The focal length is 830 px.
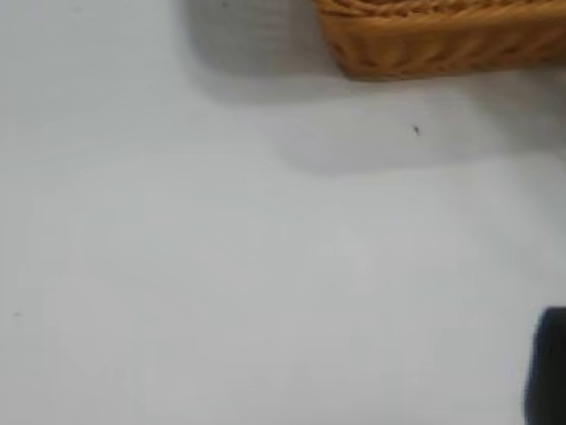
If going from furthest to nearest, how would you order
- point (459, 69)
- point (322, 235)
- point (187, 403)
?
point (459, 69) → point (322, 235) → point (187, 403)

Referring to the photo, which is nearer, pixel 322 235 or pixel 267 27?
pixel 322 235

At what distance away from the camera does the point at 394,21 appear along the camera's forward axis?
370 millimetres

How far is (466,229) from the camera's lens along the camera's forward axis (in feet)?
1.286

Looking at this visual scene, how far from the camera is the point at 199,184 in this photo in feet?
1.306

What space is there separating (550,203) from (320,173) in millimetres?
111

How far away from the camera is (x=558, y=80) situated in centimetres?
44.5

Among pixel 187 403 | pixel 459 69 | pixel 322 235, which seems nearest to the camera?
pixel 187 403

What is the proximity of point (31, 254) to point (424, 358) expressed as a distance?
0.592 ft

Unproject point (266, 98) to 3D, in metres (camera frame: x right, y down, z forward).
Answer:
(-0.009, -0.060, 0.431)

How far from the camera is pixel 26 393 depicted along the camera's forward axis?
33.9 centimetres

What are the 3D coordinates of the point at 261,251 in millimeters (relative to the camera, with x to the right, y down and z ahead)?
(-10, 18, 379)

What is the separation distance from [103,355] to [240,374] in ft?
0.192

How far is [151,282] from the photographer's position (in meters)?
0.368

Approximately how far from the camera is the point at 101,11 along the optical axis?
18.17 inches

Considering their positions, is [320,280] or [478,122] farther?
[478,122]

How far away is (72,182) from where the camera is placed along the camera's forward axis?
1.299ft

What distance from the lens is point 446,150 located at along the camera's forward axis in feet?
1.364

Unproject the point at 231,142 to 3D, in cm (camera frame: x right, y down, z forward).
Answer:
(-2.6, -3.5, 41.3)

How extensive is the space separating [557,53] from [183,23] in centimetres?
20.2

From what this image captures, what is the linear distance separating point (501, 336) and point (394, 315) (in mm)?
46

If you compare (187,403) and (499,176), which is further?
(499,176)

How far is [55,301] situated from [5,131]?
10.2 cm
